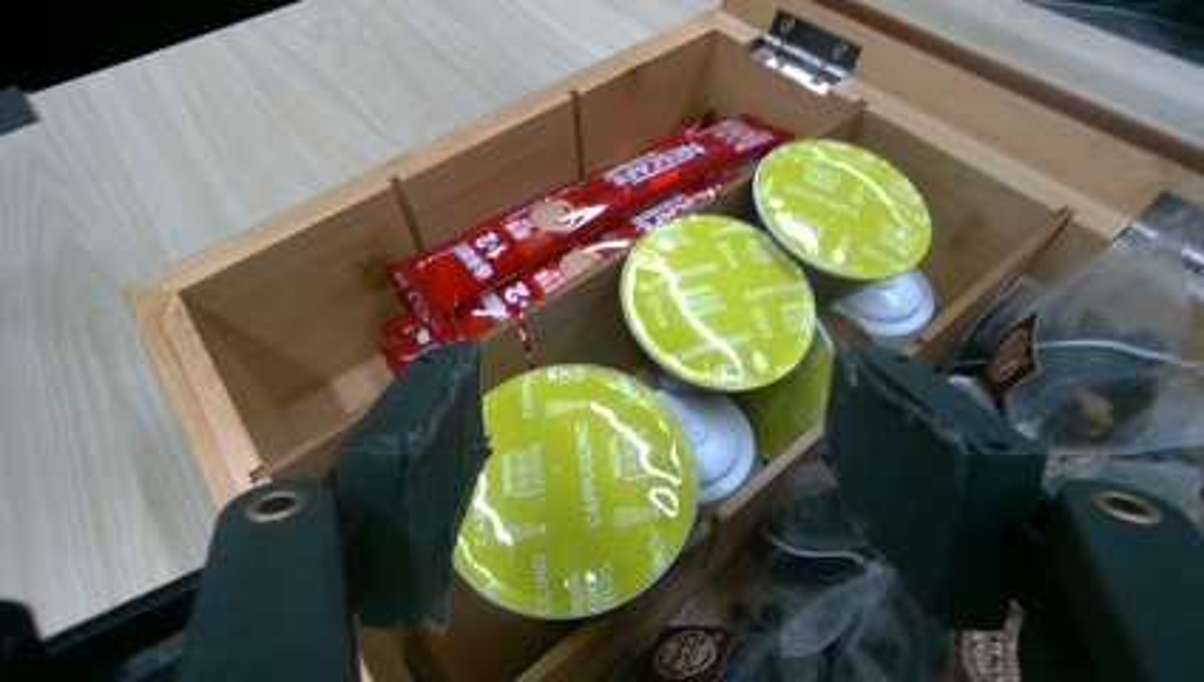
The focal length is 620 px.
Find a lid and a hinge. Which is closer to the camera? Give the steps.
Lid: pixel (577, 518), depth ~ 11.8 cm
Hinge: pixel (799, 49), depth ~ 22.6 cm
Compare the depths: 11.8 < 22.6
Answer: lid
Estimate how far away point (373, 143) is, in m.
0.32
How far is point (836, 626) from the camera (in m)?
0.13
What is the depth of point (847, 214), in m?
0.18
